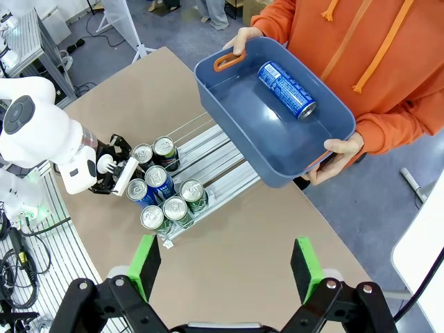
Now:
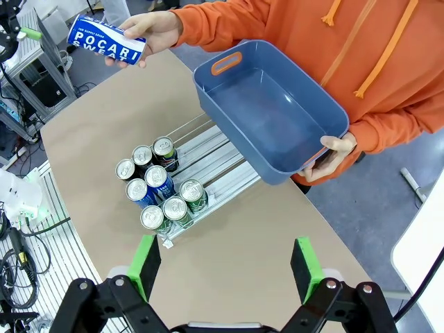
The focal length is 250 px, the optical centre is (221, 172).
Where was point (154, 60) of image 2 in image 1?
[154, 60]
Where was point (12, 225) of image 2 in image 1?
[12, 225]
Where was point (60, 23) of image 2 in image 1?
[61, 23]
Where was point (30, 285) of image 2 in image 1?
[30, 285]
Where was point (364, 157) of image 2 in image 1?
[364, 158]
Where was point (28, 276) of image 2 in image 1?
[28, 276]
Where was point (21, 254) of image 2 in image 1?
[21, 254]
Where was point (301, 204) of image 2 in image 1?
[301, 205]
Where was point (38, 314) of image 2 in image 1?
[38, 314]
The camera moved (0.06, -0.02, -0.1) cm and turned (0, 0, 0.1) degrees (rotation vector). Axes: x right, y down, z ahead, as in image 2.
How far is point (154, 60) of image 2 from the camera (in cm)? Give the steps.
Same point in image 1: (154, 60)
Lens distortion: too large to triangulate
Depth by eye ≈ 85.9 cm
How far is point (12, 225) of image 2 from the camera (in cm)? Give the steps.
Same point in image 1: (12, 225)
Lens distortion: too large to triangulate
Depth by eye ≈ 74.3 cm
